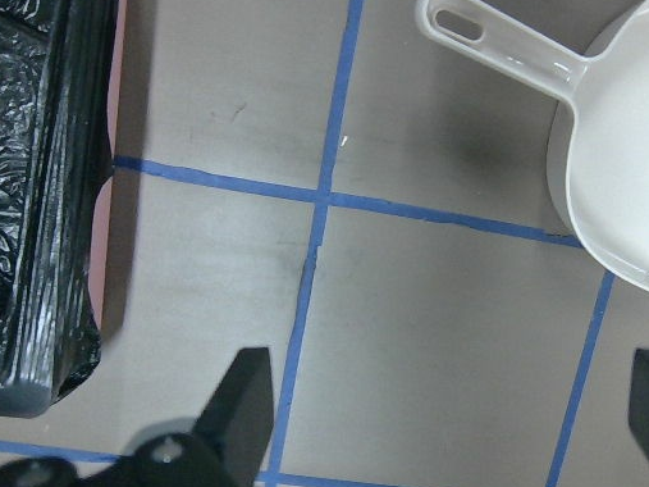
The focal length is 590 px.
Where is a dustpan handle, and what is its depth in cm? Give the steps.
Pixel: (451, 16)
Edge pixels: (417, 0), (577, 80)
Size in pixels = √((577 - 417)² + (80 - 0)²) = 179 px
True size ≈ 13.2 cm
Distance = focal length × true size / size in pixels = 590 × 13.2 / 179 = 43.5 cm
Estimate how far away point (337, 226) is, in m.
0.449
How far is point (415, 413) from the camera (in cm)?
47.4
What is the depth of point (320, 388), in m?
0.464
